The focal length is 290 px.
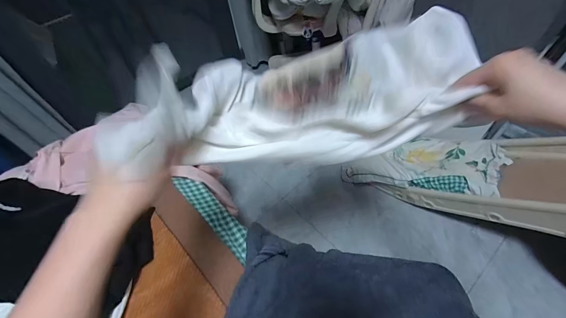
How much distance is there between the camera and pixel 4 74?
1.150m

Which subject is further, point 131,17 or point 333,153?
point 131,17

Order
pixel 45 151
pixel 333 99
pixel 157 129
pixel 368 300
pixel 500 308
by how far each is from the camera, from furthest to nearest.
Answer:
pixel 500 308
pixel 45 151
pixel 368 300
pixel 333 99
pixel 157 129

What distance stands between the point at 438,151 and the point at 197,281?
108.4 centimetres

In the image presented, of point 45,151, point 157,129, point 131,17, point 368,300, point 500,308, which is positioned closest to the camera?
point 157,129

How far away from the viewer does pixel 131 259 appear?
0.668m

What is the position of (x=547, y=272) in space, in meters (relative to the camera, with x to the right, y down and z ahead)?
(0.945, 0.404, 1.015)

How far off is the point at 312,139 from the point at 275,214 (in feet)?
3.183

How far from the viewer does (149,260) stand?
0.676m

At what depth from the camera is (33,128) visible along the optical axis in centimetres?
123.1

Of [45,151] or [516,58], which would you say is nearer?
[516,58]

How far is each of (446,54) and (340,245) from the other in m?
0.951

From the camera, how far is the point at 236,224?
30.75 inches

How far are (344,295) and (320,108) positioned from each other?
1.255ft

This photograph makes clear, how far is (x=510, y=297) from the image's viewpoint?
0.996 m

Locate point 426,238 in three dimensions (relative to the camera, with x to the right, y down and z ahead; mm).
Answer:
(590, 325, 1177)

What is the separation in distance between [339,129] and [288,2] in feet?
3.321

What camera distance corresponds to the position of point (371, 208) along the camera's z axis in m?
1.287

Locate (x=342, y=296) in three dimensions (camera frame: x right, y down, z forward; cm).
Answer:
(11.6, 26.5, 55.5)

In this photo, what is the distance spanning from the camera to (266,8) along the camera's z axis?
1.383 metres

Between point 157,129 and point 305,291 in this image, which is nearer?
point 157,129

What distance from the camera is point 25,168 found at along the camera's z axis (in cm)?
78.2

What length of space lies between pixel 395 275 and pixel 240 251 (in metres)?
0.365
